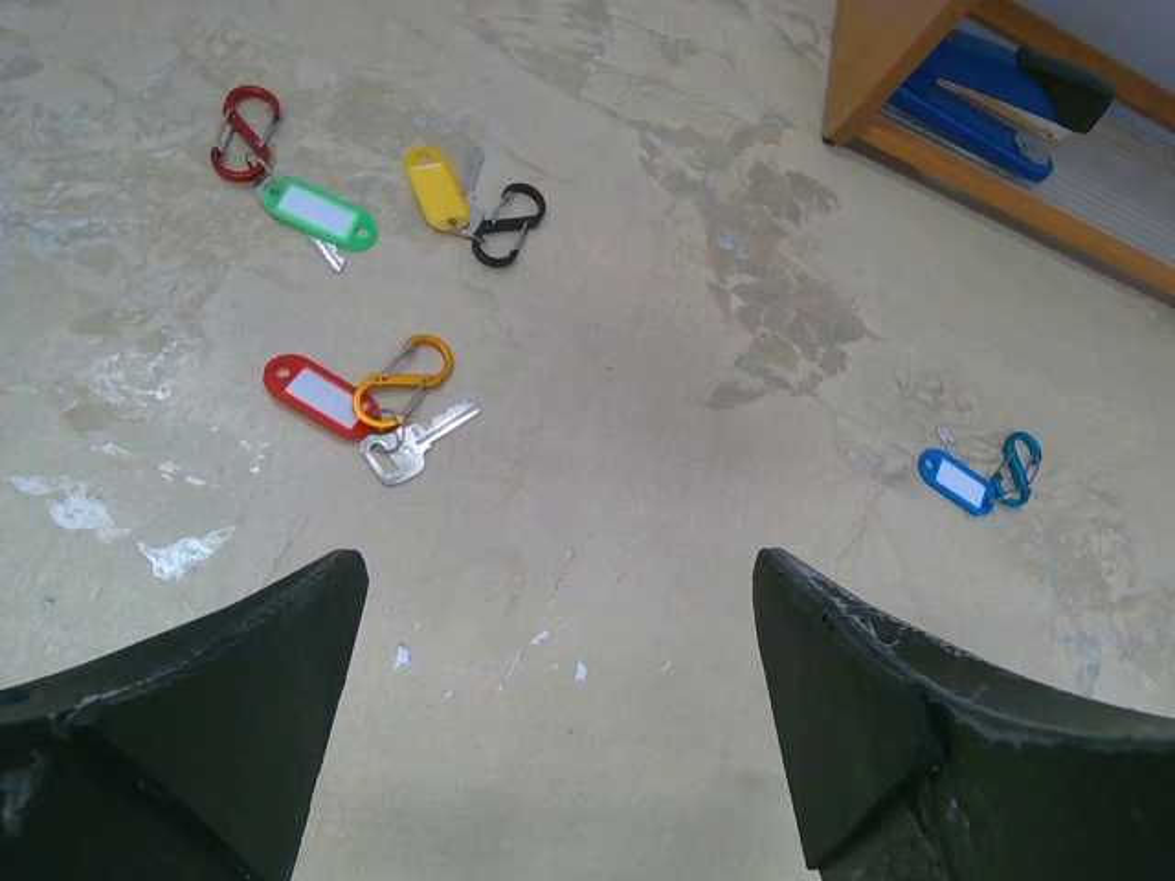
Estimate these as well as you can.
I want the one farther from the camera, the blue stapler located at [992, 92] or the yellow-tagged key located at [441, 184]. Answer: The blue stapler
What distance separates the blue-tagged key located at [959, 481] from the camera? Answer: 15 inches
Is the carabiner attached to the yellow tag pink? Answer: No, it's black.
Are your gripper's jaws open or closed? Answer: My gripper's jaws are open, with a wide gap between them.
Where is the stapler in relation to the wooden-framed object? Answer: The stapler is inside the wooden-framed object.
